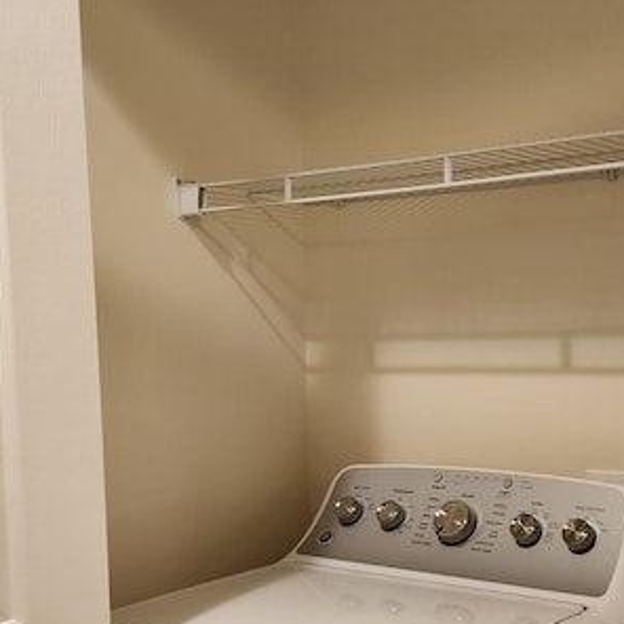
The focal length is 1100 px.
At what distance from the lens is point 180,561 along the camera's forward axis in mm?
1928

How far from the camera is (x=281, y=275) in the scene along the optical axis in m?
2.17

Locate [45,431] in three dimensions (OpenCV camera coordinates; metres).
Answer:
(-0.32, 0.14, 1.33)

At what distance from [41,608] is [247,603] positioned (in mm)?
389

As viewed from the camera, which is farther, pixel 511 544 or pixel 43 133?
pixel 511 544

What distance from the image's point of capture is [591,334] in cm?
183

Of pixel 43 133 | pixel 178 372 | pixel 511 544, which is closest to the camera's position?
pixel 43 133

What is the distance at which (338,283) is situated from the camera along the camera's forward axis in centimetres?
217

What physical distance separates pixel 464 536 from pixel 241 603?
0.36 metres

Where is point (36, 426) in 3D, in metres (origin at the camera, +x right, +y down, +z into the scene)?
(-0.33, 0.14, 1.33)

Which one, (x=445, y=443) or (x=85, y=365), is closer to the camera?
(x=85, y=365)

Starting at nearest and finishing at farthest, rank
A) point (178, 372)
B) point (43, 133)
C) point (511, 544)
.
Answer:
point (43, 133)
point (511, 544)
point (178, 372)

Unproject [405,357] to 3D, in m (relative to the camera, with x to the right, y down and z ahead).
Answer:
(0.18, 0.09, 2.06)

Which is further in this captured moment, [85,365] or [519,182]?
[519,182]

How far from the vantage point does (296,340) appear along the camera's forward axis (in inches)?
86.5

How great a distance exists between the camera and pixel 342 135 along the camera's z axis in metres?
2.16

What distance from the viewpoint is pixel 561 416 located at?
1859 mm

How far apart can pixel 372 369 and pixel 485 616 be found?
713 mm

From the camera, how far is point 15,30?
133cm

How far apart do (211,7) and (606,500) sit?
1.12m

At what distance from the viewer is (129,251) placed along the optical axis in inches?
73.3

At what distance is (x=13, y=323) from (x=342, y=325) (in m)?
0.94

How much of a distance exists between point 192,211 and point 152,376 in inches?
11.6
